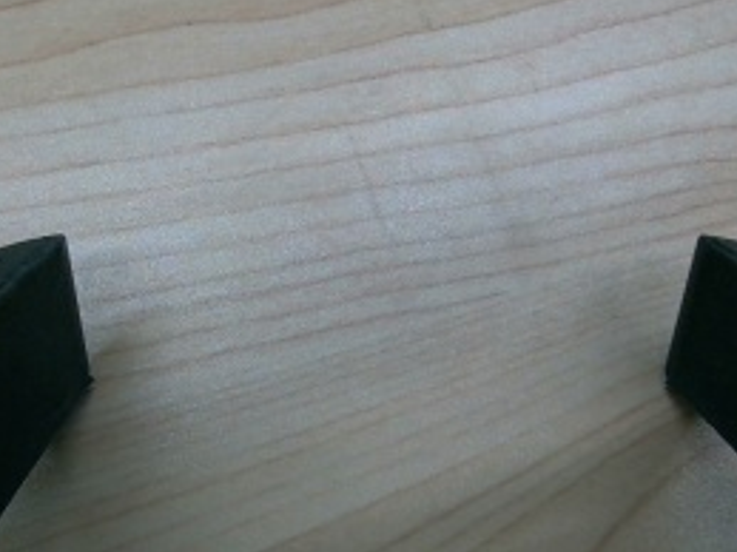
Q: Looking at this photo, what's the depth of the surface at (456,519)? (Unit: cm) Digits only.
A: 9.2
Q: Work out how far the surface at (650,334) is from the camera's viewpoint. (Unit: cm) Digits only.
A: 10.5
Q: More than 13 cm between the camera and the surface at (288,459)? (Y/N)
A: N
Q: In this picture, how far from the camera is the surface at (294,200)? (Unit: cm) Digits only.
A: 10.9
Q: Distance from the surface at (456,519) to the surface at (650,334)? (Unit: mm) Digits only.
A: 45
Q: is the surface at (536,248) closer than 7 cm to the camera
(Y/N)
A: N
